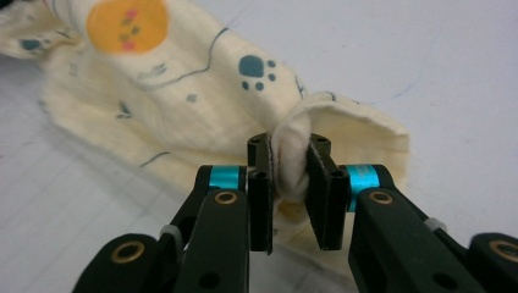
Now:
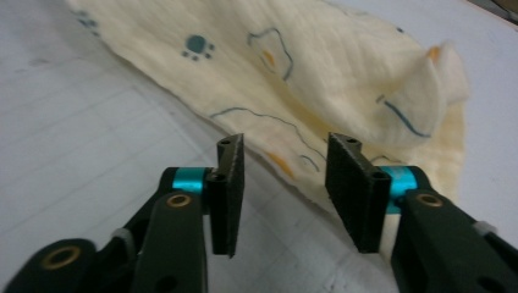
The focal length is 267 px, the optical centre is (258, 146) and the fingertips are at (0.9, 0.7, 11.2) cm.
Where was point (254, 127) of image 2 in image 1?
[183, 170]
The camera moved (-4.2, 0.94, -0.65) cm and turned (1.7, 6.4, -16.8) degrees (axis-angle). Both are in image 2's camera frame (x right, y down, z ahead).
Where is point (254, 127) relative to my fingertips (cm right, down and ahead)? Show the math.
In image 1: (183, 170)
Lens distortion: small
With the camera's turn undone = (183, 170) rotated by (-1.7, -6.4, 16.8) degrees = (145, 151)
Parallax in x = 145 - 254 = -109 px
Pixels from centre = 145 - 258 = -113 px
Depth = (focal length * move right - pixels from centre * move ahead) / parallax = (267 * (-4.2) - (-113) * (-0.65)) / (-109) = (-1121.4 - 73.45) / (-109) = -1194.85 / (-109) = 11.0 cm
Right of the camera = (x - centre x) * depth / focal length = (254 - 258) * 11.0 / 267 = -0.2 cm
Down from the camera = (y - centre y) * depth / focal length = (127 - 146) * 11.0 / 267 = -0.8 cm
From the fingertips = (right, down, depth) - fingertips = (-0.2, -0.8, 11.0) - (0.9, 0.7, 11.2) = (-1.1, -1.5, -0.2) cm
Between the fingers? maybe
